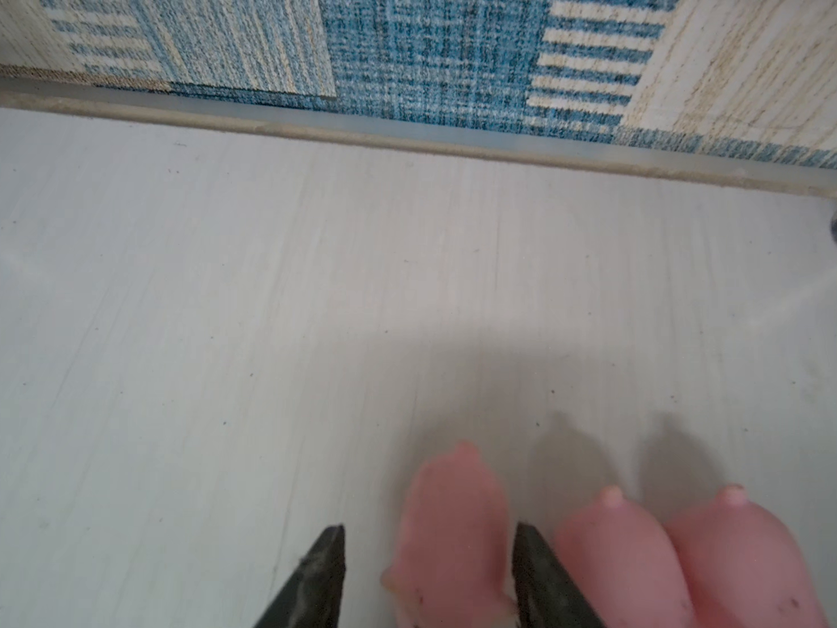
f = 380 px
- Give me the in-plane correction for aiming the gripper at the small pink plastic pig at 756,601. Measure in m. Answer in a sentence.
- Lining up the fingers on the small pink plastic pig at 756,601 means moving them 0.083 m to the right and 0.012 m down.
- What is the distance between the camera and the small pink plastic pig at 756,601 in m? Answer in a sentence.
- Looking through the camera, the small pink plastic pig at 756,601 is about 0.096 m away.
